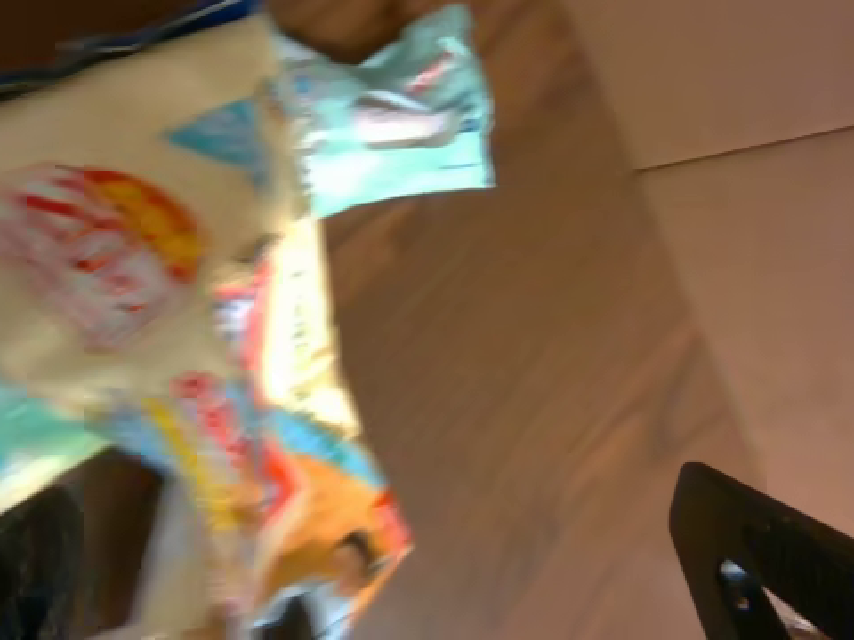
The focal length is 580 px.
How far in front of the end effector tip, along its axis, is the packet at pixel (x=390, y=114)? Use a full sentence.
The along-axis distance from the fingertips to the packet at pixel (x=390, y=114) works out to 0.165 metres.
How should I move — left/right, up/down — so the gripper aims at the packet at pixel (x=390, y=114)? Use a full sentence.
Getting the TCP in line with the packet at pixel (x=390, y=114) takes 0.010 metres right and 0.050 metres up.
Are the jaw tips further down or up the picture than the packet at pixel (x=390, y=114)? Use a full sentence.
In the picture, the jaw tips appear further down.
